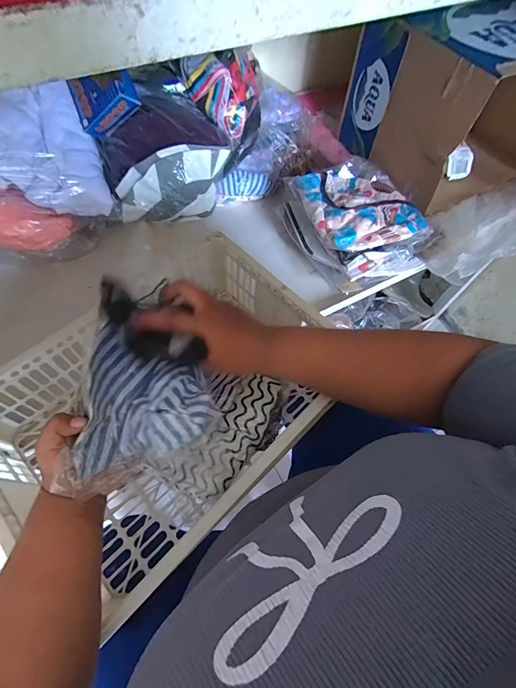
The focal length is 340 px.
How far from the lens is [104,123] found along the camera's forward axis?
61.5cm

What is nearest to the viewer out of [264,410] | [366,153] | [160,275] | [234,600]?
[234,600]

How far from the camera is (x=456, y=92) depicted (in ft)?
1.889

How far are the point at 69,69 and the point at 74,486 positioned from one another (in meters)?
0.303

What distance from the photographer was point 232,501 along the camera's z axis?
1.168 ft

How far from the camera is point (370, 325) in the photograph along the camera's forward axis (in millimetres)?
1164

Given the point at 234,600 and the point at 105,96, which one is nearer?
the point at 234,600

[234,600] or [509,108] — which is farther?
[509,108]

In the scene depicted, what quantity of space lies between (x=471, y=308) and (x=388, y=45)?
83.6 cm

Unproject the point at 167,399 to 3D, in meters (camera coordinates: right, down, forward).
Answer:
(-0.093, 0.057, 0.348)

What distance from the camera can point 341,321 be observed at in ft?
3.612

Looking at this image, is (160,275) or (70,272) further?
(70,272)

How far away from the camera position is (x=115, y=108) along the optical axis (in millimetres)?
605

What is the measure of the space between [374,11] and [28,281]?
70.7 centimetres

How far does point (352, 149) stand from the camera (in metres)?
0.843

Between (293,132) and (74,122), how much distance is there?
50.0cm

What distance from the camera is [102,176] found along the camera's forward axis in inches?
25.29

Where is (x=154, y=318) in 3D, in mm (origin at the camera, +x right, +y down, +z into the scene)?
(-104, -25, 337)

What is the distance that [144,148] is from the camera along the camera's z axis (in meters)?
0.634

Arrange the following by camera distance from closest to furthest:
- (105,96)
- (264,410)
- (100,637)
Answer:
(100,637)
(264,410)
(105,96)

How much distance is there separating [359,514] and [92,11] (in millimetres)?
310

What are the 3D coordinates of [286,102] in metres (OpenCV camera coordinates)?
(0.066, -0.559, 0.784)

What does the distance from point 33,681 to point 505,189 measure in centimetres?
107.4
